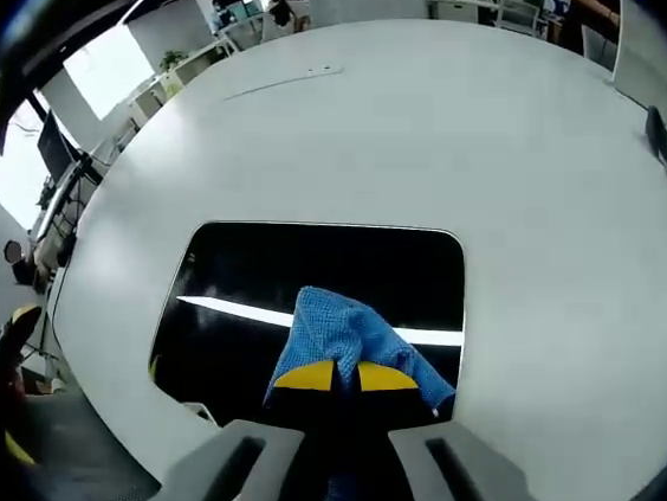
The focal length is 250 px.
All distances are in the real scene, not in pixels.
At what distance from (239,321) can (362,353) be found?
9.4cm

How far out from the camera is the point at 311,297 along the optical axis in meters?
0.124

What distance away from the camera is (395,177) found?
19.4 cm

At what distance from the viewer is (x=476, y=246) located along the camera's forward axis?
15.0cm

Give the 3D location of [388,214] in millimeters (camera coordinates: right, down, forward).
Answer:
(40, -26, 177)

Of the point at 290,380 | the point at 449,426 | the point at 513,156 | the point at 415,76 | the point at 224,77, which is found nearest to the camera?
the point at 449,426

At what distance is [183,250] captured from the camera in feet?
0.701

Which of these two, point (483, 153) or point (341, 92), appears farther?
point (341, 92)

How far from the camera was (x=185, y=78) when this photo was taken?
8.606 ft

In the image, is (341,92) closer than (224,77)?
Yes

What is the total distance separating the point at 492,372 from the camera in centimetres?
11.1

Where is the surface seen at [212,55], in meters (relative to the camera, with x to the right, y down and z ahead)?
(-2.013, -3.282, 2.828)

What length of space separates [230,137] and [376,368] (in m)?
0.334

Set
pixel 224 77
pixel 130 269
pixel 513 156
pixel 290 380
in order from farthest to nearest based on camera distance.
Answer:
pixel 224 77 → pixel 130 269 → pixel 513 156 → pixel 290 380

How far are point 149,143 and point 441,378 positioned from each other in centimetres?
69.7

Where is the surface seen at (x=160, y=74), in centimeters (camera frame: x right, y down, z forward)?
(-318.2, -327.4, 285.9)

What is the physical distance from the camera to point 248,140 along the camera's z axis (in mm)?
282

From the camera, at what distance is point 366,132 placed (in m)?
0.233

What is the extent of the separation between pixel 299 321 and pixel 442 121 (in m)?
0.240

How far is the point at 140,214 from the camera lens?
0.914 ft

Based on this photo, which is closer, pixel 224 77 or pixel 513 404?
pixel 513 404

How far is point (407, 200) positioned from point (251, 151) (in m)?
0.193

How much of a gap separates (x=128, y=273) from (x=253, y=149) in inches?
8.55
